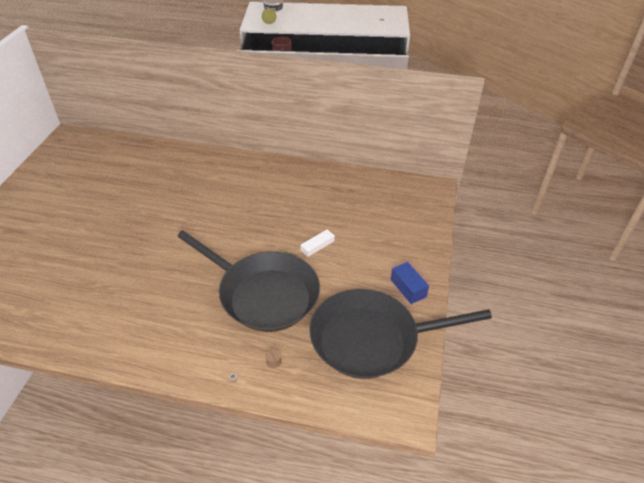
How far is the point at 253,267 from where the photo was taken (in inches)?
55.36

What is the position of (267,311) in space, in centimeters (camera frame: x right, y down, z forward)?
(-12.9, 16.7, 132.5)

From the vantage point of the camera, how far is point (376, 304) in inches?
52.19

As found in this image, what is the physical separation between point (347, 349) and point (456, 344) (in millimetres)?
916

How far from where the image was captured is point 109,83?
5.660 ft

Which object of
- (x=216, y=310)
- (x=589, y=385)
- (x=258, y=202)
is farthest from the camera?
(x=589, y=385)

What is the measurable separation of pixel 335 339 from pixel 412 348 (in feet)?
0.577

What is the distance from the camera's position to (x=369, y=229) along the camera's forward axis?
1534 millimetres

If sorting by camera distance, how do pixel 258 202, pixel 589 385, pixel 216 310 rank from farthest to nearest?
pixel 589 385
pixel 258 202
pixel 216 310

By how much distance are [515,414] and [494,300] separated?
0.482 metres

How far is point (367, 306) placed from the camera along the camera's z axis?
133.2 cm

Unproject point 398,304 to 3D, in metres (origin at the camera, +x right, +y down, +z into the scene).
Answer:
(0.177, 0.146, 1.297)

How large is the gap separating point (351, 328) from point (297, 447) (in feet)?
2.192

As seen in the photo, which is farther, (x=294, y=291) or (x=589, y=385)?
(x=589, y=385)

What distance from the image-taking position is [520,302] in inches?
86.16

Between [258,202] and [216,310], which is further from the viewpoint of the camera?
[258,202]

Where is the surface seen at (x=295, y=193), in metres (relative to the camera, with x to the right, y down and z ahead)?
(-0.077, -0.139, 1.637)

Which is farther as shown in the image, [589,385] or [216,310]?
[589,385]

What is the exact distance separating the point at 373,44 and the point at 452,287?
1102 millimetres

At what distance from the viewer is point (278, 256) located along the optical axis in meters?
1.409

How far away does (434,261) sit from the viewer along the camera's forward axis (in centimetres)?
145.2

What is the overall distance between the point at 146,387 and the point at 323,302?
16.82 inches

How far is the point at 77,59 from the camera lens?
1687 mm
